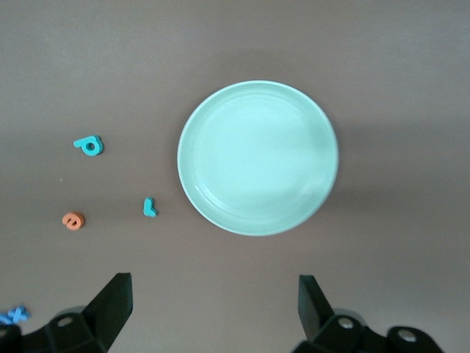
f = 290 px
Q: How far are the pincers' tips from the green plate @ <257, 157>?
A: Something like 23.0 centimetres.
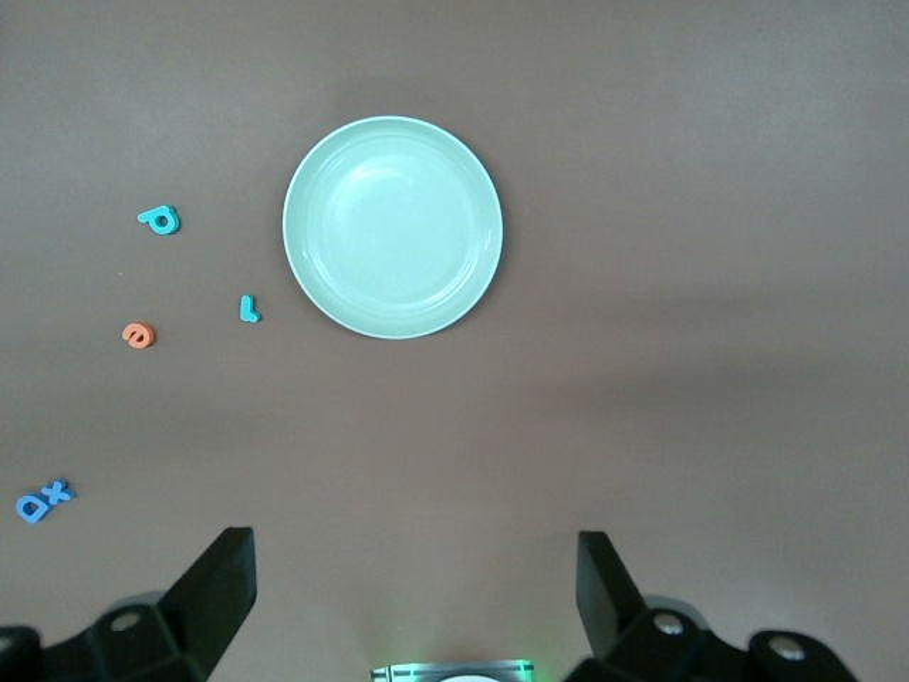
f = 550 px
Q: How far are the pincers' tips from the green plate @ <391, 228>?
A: Something like 39.6 centimetres.
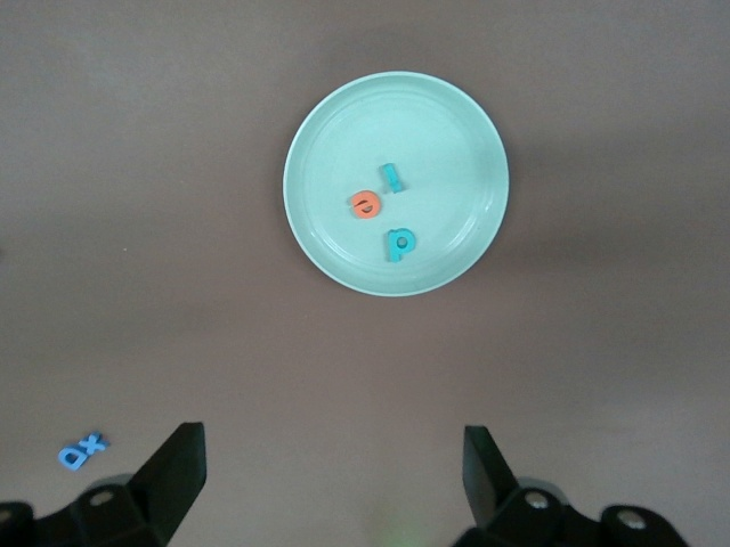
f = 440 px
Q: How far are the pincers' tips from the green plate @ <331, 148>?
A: Something like 28.8 centimetres.
